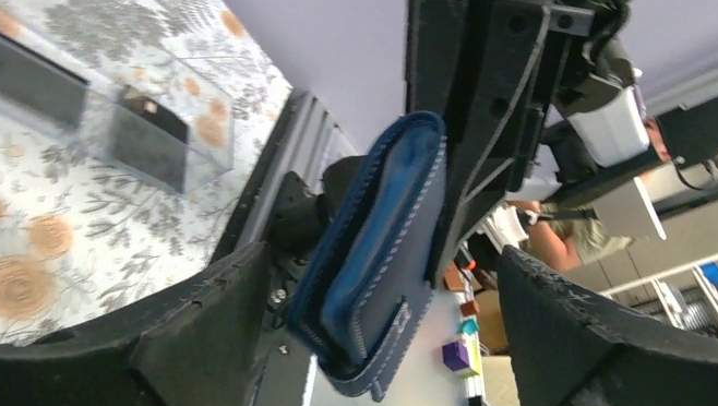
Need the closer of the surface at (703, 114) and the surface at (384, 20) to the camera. the surface at (384, 20)
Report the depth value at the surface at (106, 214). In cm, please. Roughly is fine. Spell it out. thirty-seven centimetres
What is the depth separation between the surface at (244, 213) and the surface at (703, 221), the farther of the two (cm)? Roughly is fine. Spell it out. three hundred forty-eight centimetres
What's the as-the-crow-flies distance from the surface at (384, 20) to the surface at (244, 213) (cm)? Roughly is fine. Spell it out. thirty-seven centimetres
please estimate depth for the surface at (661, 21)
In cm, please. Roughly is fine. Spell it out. sixty-five centimetres
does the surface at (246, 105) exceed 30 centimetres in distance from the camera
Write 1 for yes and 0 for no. 1
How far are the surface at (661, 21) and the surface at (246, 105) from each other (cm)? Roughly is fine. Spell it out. sixty centimetres
